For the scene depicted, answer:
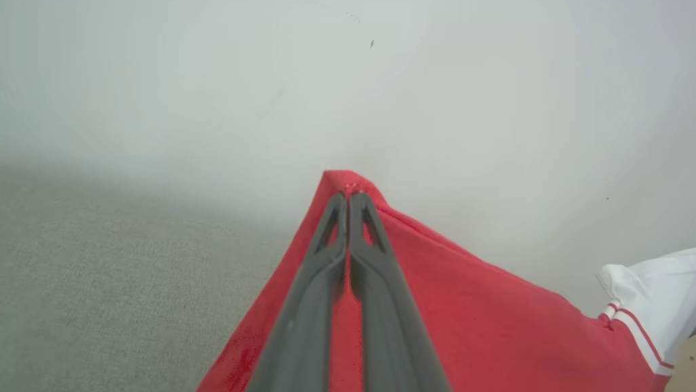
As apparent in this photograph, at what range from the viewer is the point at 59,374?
20.7 cm

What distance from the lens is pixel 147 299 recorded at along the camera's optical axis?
0.916ft

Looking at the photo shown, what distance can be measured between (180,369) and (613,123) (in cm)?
71.0

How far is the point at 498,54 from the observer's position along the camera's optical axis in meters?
0.466

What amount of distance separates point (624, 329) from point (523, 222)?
1.326ft

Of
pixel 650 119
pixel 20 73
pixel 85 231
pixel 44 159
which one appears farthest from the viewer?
pixel 650 119

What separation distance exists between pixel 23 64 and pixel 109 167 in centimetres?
15.7

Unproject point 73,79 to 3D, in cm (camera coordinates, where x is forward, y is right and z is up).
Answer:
(39.5, -34.5, 14.6)

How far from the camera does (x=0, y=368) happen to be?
0.195 metres

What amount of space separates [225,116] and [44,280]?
10.96 inches

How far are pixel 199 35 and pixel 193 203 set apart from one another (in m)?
0.250

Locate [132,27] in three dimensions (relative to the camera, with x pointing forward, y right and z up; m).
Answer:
(0.378, -0.257, 0.201)

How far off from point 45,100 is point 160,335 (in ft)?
1.194

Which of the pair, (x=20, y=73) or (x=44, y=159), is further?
(x=44, y=159)

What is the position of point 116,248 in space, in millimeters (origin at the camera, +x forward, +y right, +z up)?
(307, -222, -51)

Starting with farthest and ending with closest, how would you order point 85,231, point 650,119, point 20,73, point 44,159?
point 650,119 > point 44,159 > point 20,73 > point 85,231

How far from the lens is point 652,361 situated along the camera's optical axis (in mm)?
264

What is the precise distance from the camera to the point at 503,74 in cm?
48.3

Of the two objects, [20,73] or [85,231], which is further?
[20,73]

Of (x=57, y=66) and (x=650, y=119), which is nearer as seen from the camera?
(x=57, y=66)

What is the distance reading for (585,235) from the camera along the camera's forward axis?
699 mm

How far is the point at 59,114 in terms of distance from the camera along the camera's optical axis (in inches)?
16.24

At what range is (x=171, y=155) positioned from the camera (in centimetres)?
46.9
